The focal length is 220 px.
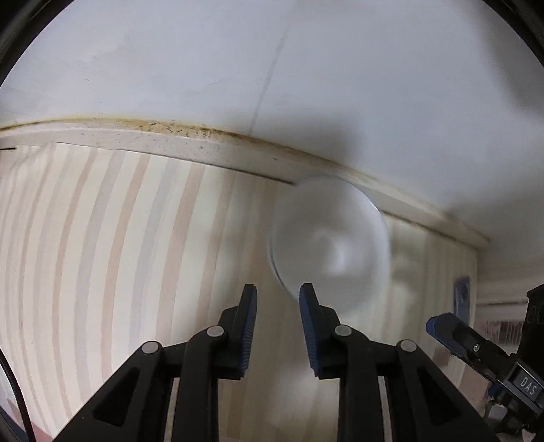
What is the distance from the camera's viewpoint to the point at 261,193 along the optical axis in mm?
233

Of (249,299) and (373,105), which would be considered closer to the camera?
(249,299)

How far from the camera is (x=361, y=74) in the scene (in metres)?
0.11

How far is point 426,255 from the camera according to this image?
0.937 ft

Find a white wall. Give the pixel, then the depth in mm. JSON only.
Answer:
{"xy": [275, 81], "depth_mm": 137}

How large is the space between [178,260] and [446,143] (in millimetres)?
281

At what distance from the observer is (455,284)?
0.965ft

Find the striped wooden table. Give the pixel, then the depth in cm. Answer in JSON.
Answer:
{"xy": [133, 241], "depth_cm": 18.6}

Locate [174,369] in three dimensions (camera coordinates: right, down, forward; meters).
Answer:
(-0.037, 0.055, 0.061)

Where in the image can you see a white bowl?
(328, 246)

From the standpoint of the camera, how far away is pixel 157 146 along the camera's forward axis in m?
0.20

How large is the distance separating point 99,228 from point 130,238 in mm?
42

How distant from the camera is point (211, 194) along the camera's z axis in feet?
0.72

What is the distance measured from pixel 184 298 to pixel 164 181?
0.401 feet

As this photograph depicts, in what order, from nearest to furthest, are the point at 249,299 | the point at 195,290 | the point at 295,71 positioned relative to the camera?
1. the point at 249,299
2. the point at 295,71
3. the point at 195,290

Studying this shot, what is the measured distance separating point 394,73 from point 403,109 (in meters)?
0.04

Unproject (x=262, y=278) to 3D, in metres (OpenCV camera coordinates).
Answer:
(-0.010, 0.057, 0.212)

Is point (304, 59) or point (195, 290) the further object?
point (195, 290)

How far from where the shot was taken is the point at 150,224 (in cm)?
19.5

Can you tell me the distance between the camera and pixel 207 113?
0.18m
